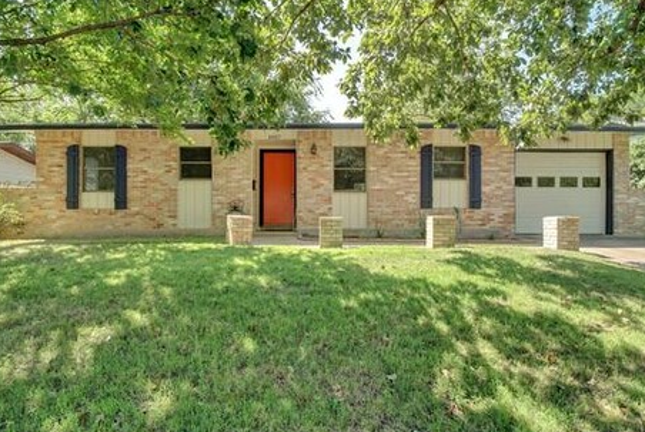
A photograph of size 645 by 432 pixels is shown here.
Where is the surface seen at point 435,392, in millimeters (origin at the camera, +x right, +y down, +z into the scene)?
(790, 1233, 3278)

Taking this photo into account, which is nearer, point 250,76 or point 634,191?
point 250,76

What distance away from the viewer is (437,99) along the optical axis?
7228 millimetres

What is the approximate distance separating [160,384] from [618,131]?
12953mm

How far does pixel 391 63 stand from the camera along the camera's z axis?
268 inches

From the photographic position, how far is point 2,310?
440 centimetres

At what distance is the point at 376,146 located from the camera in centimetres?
1224

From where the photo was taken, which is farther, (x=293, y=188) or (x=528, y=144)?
(x=293, y=188)

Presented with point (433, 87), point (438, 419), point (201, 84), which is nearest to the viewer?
point (438, 419)

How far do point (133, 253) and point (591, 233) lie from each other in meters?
11.8

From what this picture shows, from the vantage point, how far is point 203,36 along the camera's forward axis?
3900 mm

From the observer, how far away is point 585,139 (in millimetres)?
12445

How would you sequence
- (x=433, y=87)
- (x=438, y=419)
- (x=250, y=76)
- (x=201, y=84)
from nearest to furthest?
(x=438, y=419), (x=201, y=84), (x=250, y=76), (x=433, y=87)

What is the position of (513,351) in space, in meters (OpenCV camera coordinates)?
(1.56, 1.11, 3.85)

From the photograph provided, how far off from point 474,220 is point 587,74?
19.5 feet

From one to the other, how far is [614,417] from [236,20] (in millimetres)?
3836

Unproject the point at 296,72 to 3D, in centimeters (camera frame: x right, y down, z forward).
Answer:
(-34, -186, 604)

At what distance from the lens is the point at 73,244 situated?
944 centimetres

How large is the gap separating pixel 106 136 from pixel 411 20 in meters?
8.77

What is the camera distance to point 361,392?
3271 millimetres

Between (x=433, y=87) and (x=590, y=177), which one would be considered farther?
(x=590, y=177)

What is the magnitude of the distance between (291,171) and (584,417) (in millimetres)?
10670

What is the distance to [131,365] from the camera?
3474mm
